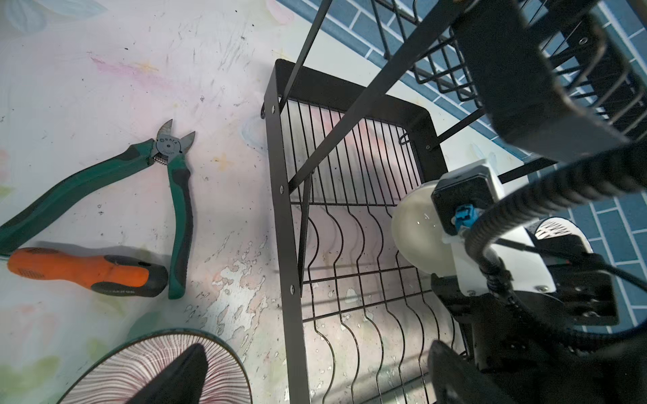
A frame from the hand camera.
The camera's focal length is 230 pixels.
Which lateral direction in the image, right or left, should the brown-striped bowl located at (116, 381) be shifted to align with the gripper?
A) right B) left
A
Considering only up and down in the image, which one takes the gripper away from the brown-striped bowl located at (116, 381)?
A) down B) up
B
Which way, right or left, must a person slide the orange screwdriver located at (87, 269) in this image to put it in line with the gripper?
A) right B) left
A
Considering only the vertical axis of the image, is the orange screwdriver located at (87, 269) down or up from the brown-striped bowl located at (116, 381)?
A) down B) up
B
